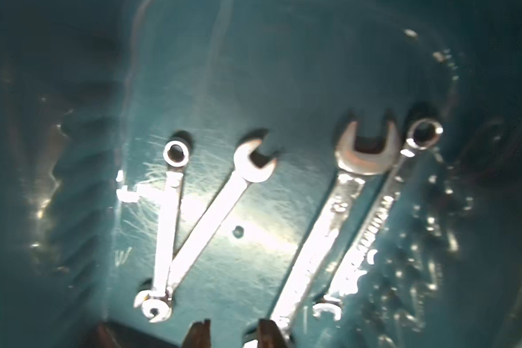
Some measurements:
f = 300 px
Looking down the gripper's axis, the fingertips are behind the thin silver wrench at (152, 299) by 0.058 meters.
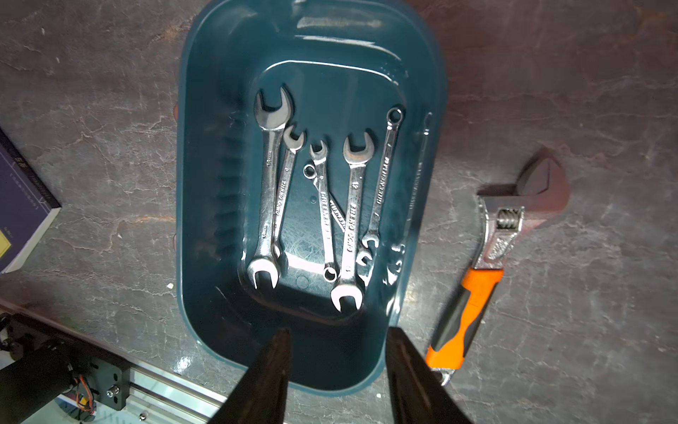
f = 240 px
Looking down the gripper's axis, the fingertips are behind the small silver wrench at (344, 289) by 0.103 meters.
